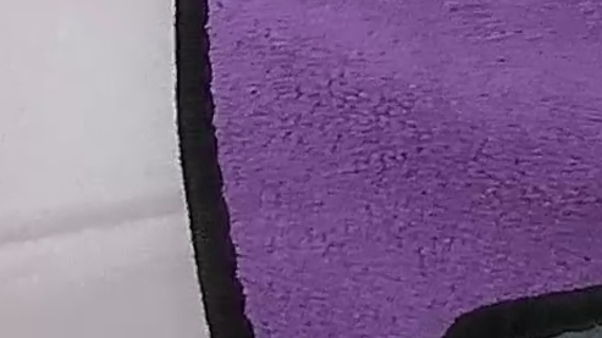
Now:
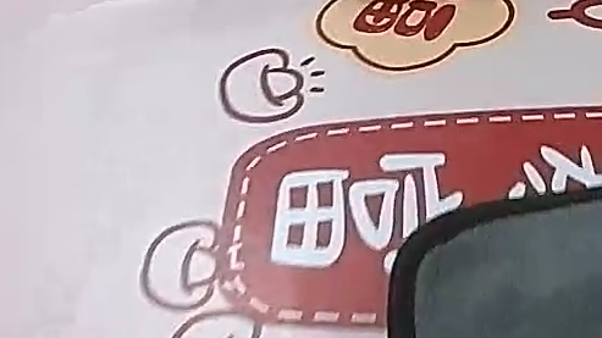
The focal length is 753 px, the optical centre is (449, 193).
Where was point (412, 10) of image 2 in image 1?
out of view
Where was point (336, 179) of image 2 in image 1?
out of view
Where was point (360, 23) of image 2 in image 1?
out of view
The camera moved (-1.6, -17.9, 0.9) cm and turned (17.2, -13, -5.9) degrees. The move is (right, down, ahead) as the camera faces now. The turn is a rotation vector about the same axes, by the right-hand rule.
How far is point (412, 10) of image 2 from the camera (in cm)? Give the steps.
In image 1: out of view, so can't triangulate
Estimated depth ~ 35.4 cm
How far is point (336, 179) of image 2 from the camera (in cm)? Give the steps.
In image 1: out of view, so can't triangulate
Estimated depth ~ 30.0 cm
